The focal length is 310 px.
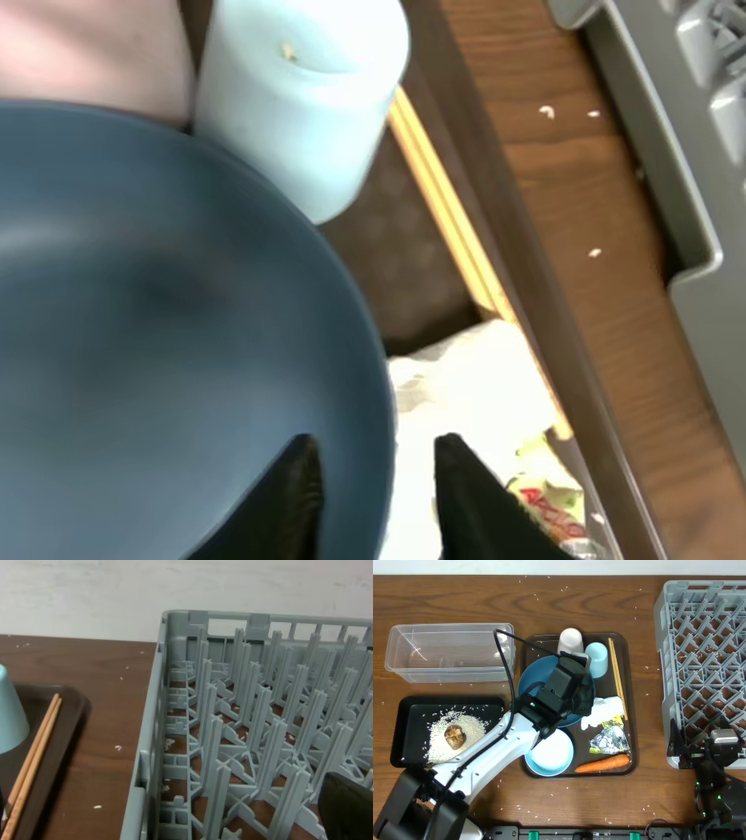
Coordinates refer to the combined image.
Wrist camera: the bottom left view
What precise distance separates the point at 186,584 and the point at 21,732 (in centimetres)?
37.0

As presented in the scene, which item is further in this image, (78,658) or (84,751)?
(78,658)

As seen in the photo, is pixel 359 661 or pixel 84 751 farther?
pixel 359 661

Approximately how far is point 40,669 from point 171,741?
0.273 meters

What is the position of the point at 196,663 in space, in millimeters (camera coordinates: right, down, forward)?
(15, -57, 484)

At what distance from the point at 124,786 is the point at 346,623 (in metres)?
0.389

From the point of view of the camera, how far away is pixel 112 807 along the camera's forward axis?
0.928 ft

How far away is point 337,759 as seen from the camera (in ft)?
0.985

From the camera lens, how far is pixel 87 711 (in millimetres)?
398

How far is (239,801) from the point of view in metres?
0.274

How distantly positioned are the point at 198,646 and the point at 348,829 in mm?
431

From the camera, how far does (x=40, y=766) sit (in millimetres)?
307

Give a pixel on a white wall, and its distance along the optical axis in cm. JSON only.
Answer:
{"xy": [146, 565], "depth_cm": 52.9}

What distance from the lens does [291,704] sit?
1.267 feet

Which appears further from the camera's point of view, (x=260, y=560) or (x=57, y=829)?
(x=260, y=560)

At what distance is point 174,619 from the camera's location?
18.18 inches

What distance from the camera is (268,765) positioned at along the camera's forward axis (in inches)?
11.07

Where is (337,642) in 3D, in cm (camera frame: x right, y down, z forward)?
(21.5, -8.3, 45.7)
